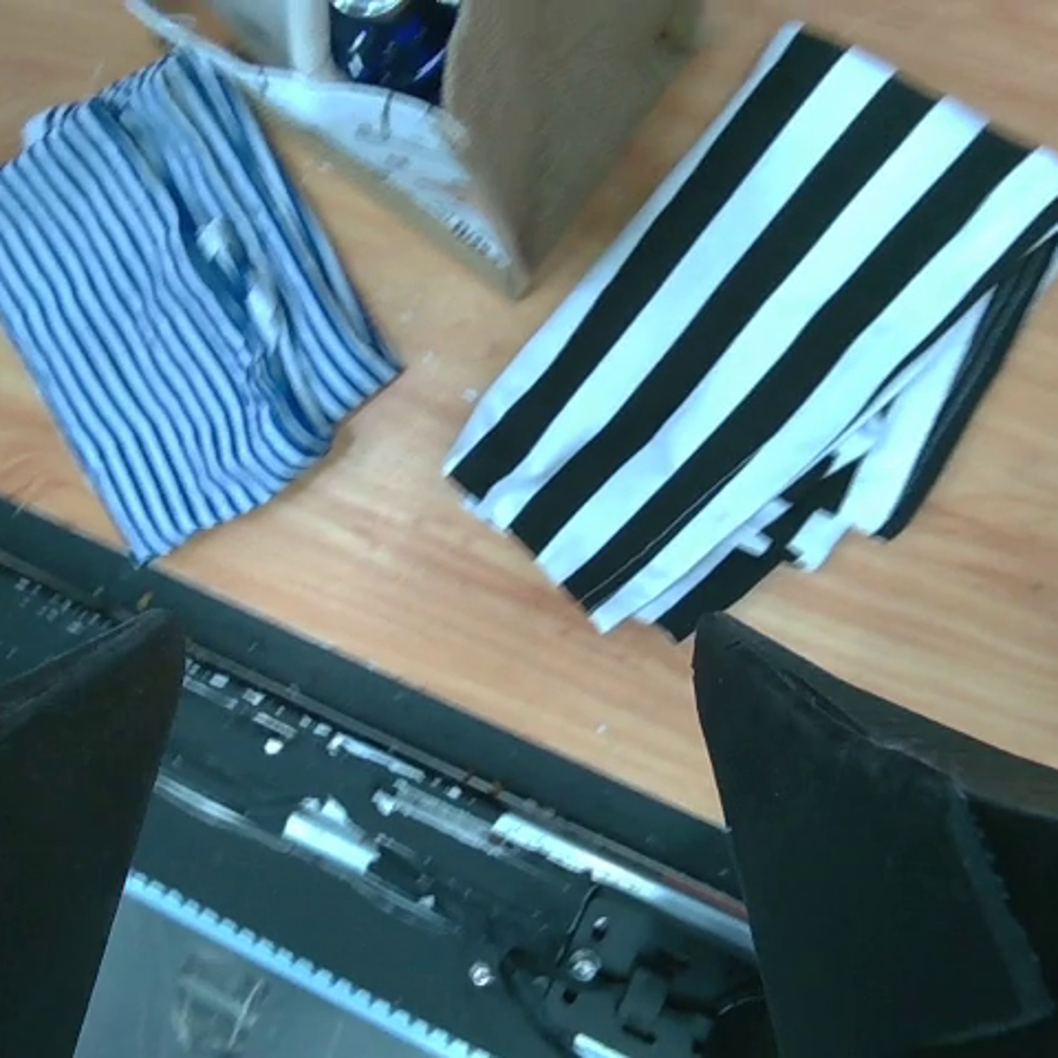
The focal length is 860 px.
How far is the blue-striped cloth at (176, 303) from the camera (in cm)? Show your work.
Physical size ≈ 21.5 cm
Endpoints: (62, 107), (283, 488)
Apparent size = √((283 - 62)² + (488 - 107)²) = 440 px
Depth = focal length · physical size / apparent size = 860 · 21.5 / 440 = 42.0 cm
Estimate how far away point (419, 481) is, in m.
0.401
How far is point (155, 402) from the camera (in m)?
0.404
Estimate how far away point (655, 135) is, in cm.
37.0
